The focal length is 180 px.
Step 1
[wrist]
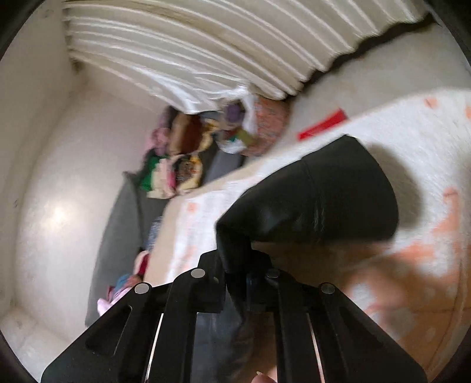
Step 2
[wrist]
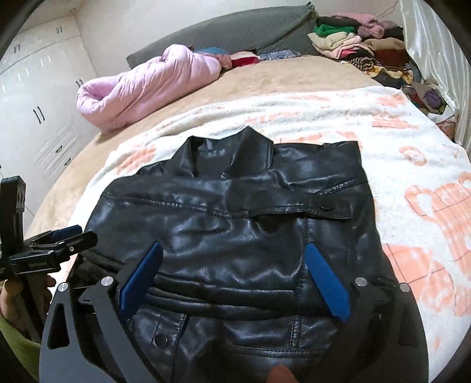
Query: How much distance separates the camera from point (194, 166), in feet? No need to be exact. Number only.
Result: 1
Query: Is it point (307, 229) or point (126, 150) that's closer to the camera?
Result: point (307, 229)
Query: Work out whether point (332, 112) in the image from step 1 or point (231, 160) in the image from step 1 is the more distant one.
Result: point (231, 160) in the image from step 1
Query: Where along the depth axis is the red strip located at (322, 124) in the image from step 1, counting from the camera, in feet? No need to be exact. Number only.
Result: 3
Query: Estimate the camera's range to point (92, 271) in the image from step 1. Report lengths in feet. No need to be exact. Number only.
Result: 5
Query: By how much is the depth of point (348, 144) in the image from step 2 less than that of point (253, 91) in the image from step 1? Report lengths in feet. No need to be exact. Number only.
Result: 3
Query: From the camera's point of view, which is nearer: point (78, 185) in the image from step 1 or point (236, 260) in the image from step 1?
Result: point (236, 260) in the image from step 1
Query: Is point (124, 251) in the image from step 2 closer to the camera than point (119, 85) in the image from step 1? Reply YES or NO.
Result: YES
